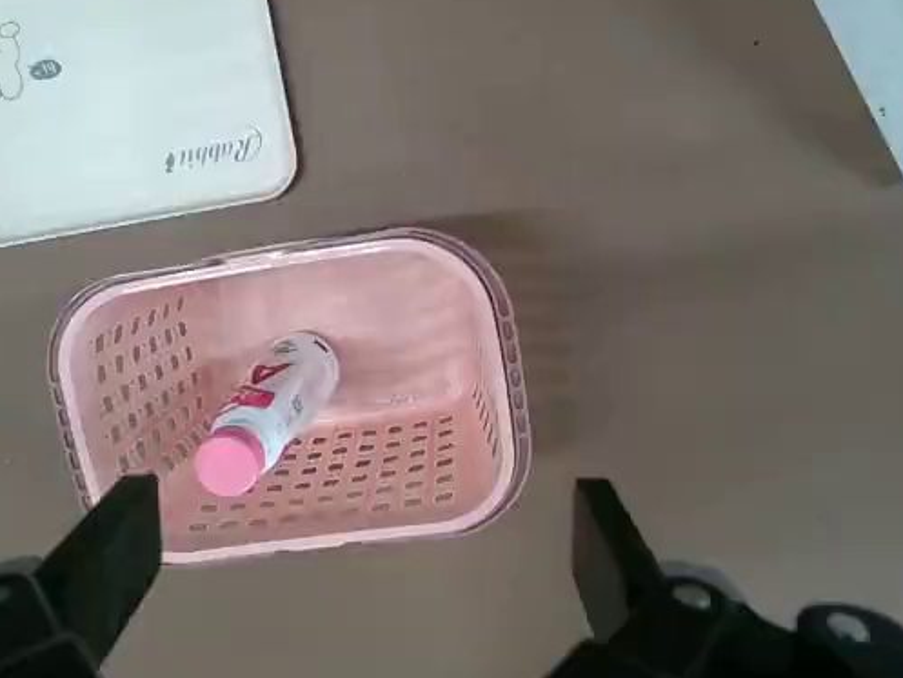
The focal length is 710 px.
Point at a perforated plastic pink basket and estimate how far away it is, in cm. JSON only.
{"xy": [387, 462], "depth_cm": 54.3}
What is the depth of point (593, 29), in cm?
55.8
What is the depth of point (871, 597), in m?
0.609
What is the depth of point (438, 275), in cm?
59.2
